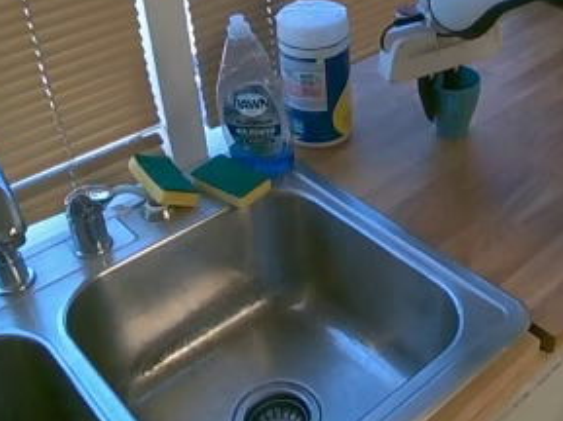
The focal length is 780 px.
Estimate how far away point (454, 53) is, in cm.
113.6
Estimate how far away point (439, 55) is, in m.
1.122
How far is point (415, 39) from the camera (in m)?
1.083
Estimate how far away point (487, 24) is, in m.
0.923
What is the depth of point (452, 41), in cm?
112.5
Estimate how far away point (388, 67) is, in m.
1.090
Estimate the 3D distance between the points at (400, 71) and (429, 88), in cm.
7.8
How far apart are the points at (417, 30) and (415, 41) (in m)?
0.017
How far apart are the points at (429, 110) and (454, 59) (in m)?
0.092
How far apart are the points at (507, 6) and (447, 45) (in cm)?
23.4
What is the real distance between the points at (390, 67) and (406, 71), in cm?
2.9
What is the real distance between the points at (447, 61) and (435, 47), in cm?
3.4
